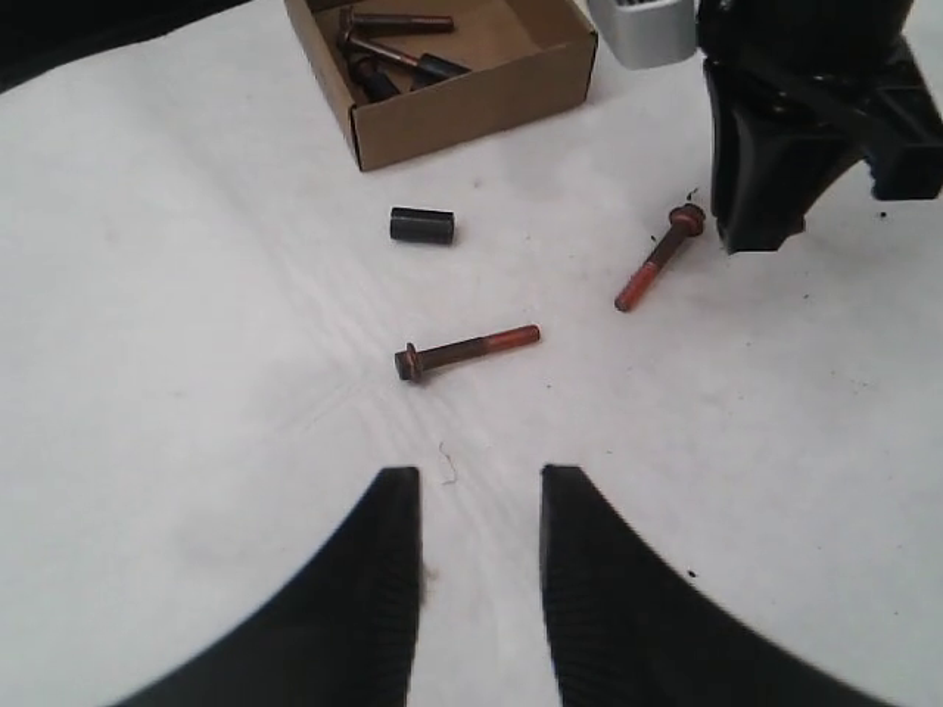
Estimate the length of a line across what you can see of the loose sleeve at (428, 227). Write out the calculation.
Actual span ≈ 3.5 cm
Opposite edges: (389, 223), (453, 230)
Span in the image = √((453 - 389)² + (230 - 223)²) = 64 px
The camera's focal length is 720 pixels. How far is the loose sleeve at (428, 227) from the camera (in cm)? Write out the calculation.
Depth = focal length × actual span / span in the image = 720 × 3.5 / 64 = 39.4 cm
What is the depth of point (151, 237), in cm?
40.0
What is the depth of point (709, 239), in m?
0.403
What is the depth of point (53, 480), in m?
0.330
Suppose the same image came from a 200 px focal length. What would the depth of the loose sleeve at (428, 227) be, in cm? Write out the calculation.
Depth = focal length × actual span / span in the image = 200 × 3.5 / 64 = 10.9 cm
